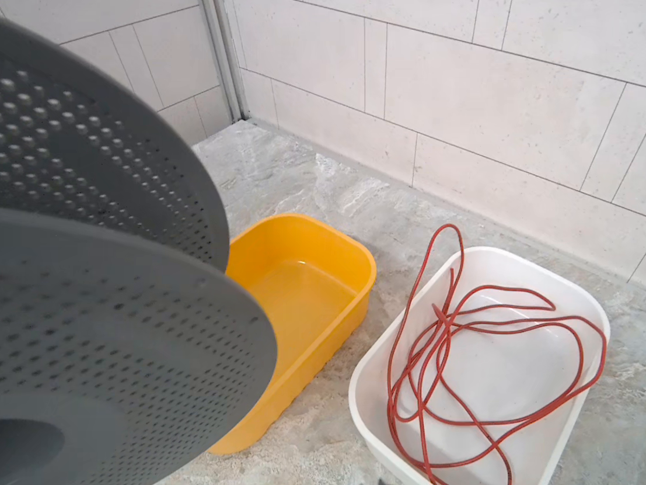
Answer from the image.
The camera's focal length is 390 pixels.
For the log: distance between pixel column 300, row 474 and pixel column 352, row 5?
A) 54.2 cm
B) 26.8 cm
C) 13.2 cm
A) 54.2 cm
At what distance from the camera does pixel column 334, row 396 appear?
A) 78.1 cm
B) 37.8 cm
B) 37.8 cm
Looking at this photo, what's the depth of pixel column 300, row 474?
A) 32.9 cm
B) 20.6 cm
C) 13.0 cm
A) 32.9 cm
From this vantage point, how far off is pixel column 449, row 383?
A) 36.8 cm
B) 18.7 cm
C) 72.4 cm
A) 36.8 cm
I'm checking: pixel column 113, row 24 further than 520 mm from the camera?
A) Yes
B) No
A) Yes
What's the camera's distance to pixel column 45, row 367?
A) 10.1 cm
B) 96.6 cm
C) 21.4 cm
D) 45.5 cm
A) 10.1 cm
